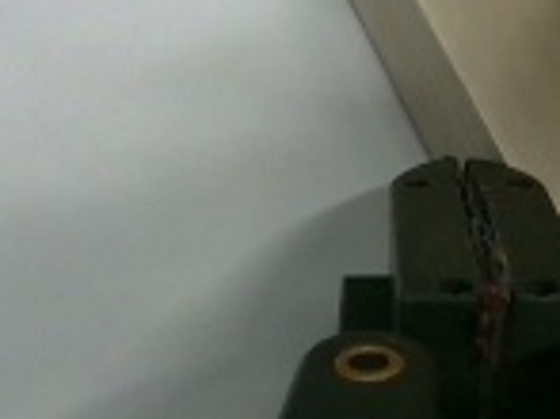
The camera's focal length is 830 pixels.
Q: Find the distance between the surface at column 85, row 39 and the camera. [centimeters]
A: About 12.7 cm.
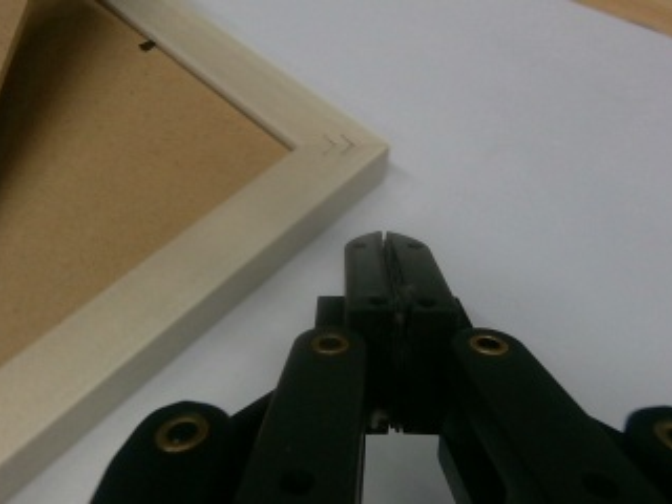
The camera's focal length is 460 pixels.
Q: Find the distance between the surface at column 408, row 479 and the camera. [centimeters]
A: About 12.3 cm.
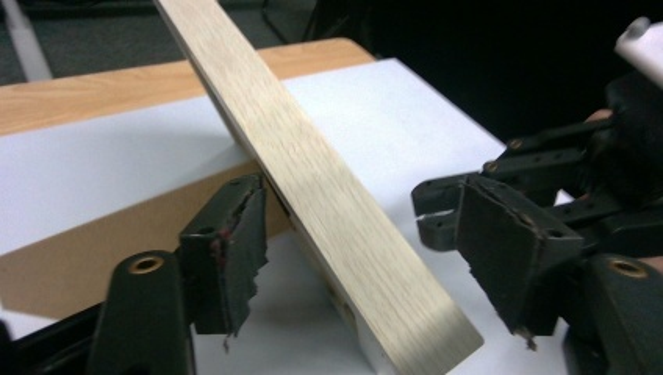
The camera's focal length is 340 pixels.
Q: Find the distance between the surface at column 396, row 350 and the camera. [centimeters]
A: About 8.8 cm.
